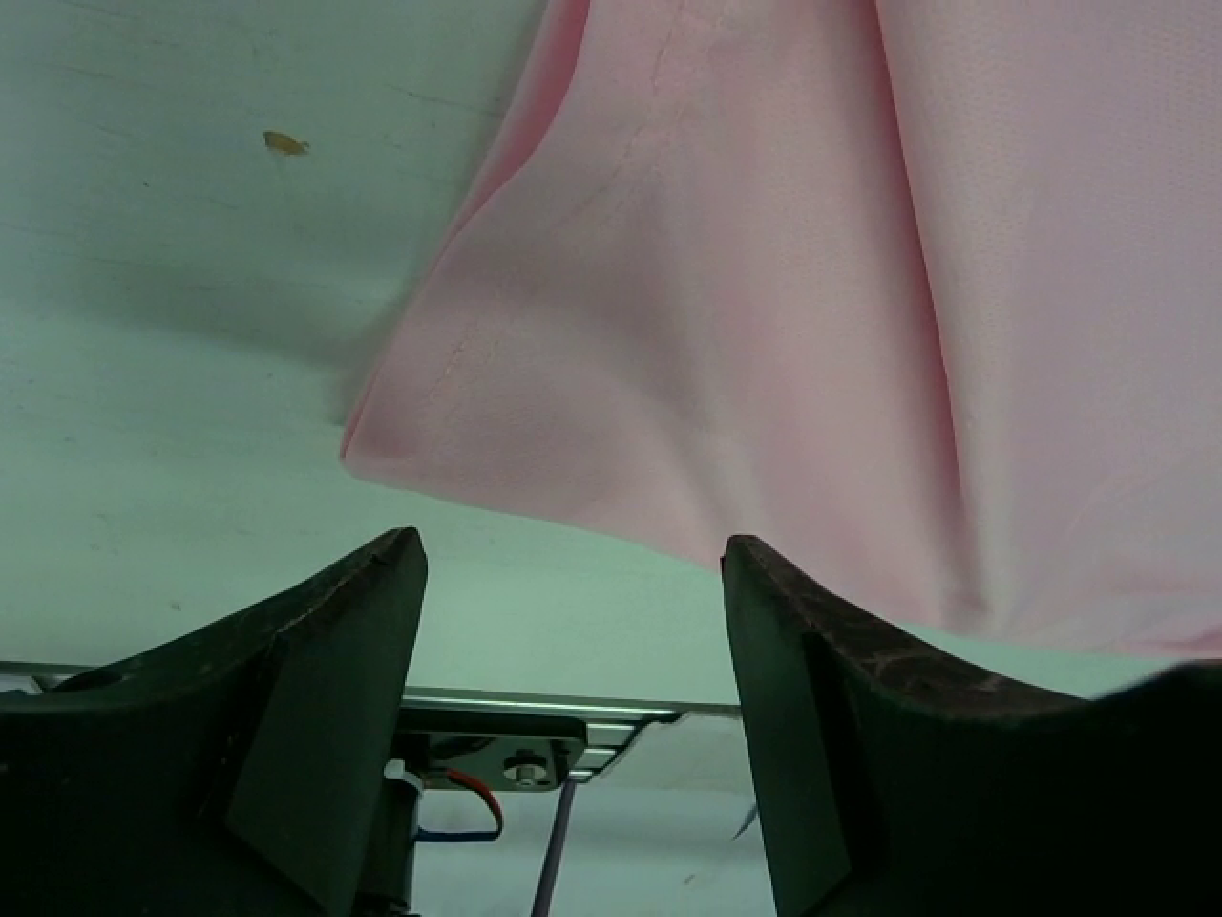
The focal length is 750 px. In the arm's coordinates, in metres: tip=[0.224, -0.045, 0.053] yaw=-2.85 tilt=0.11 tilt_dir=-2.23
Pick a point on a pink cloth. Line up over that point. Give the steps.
Pink cloth: pixel (846, 281)
Where the gripper would land: (559, 412)
Error right in the picture ≈ 0.060 m
Error up in the picture ≈ 0.034 m
Picture right, in the arm's axes = (cos(yaw), sin(yaw)) = (cos(-2.85), sin(-2.85)) = (-0.958, -0.287)
Picture up, in the arm's axes = (-sin(yaw), cos(yaw)) = (0.287, -0.958)
Move = error right × picture right + error up × picture up = 0.060 × (-0.958, -0.287) + 0.034 × (0.287, -0.958) = (-0.048, -0.050) m
Target = tip + move = (0.224, -0.045) + (-0.048, -0.050) = (0.176, -0.095) m
Length of the move = √((-0.048)² + (-0.050)²) = 0.069 m
Lined up before the move (within 0.02 m)? 0.069 ≥ 0.02, so no
